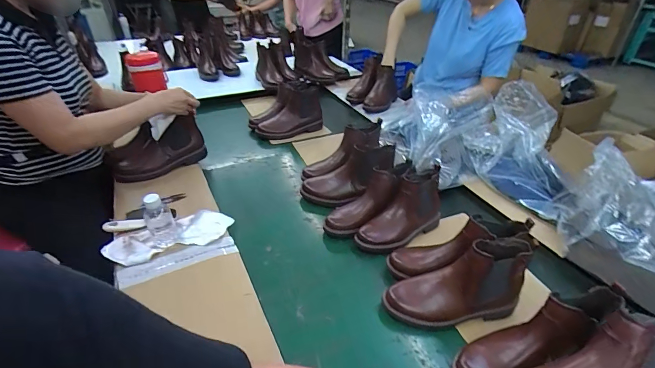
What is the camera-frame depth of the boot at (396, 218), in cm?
87.4
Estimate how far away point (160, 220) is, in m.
0.782
